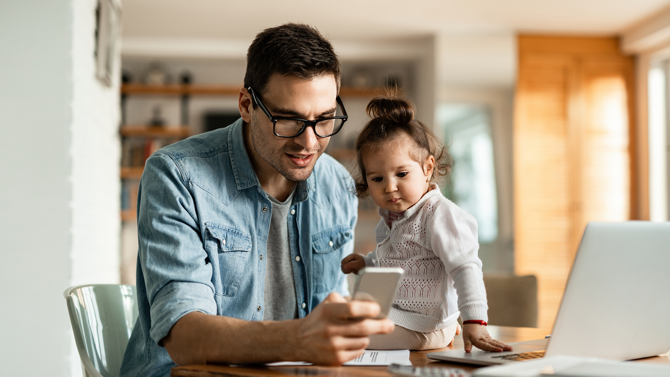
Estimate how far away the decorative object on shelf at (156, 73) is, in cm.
560.5
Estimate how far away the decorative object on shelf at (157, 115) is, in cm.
560.5
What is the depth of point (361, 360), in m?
0.958
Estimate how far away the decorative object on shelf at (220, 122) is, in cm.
563.7
